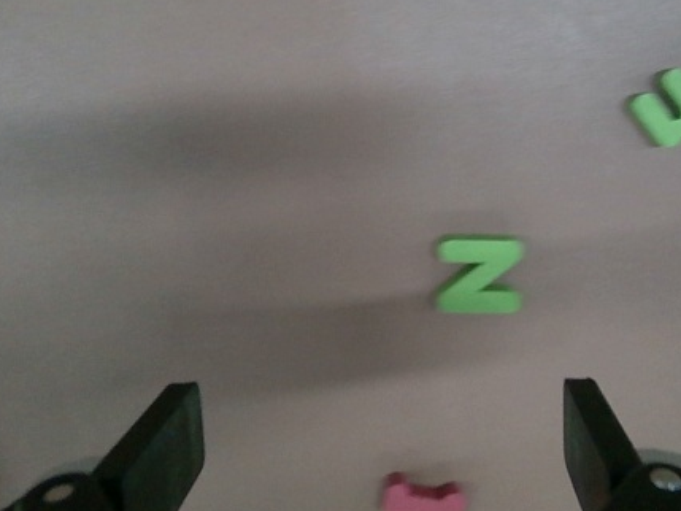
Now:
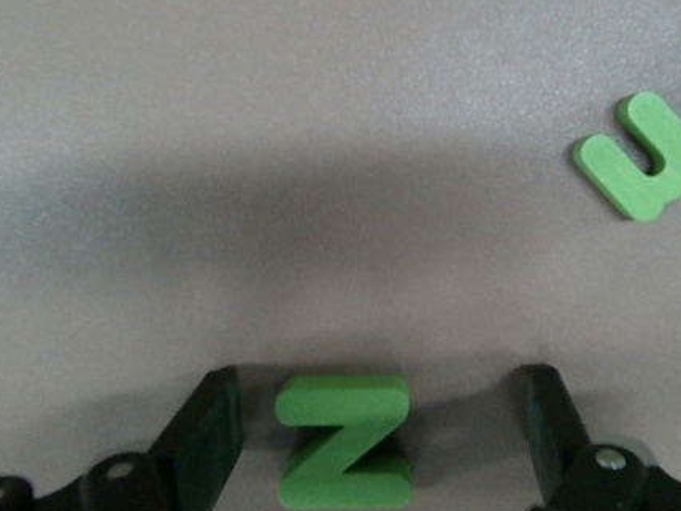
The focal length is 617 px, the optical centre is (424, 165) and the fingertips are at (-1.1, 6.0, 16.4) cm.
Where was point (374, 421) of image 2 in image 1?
[501, 260]
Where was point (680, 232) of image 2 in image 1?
out of view
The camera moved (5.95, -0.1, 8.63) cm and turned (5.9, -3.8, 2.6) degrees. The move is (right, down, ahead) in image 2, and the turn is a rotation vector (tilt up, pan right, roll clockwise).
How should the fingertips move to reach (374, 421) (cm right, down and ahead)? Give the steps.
Same point in image 1: (501, 260)
Lens distortion: small
With the camera's turn undone = (501, 260) rotated by (-5.9, 3.8, -2.6) degrees = (551, 323)
Shift in x = 551 - 374 = 177 px
Pixels from centre = 551 - 424 = 127 px
Depth = (focal length * move right - pixels from centre * move ahead) / shift = (617 * 5.95 - 127 * 8.63) / 177 = (3671.15 - 1096.01) / 177 = 2575.14 / 177 = 14.5 cm
Right of the camera = (x - centre x) * depth / focal length = (374 - 424) * 14.5 / 617 = -1.2 cm
Down from the camera = (y - centre y) * depth / focal length = (421 - 165) * 14.5 / 617 = 6.0 cm
Offset = (right, down, depth) - fingertips = (-1.2, 6.0, 14.5) - (-1.1, 6.0, 16.4) = (-0.1, 0.0, -1.9) cm
Between the fingers? yes
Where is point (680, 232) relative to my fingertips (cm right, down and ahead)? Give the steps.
Same point in image 1: out of view, so can't triangulate
Estimated depth ≈ 14.8 cm
Right of the camera = (x - centre x) * depth / focal length = (680 - 424) * 14.8 / 617 = 6.1 cm
Down from the camera = (y - centre y) * depth / focal length = (232 - 165) * 14.8 / 617 = 1.6 cm
Offset = (right, down, depth) - fingertips = (6.1, 1.6, 14.8) - (-1.1, 6.0, 16.4) = (7.2, -4.4, -1.6) cm
Between the fingers? no
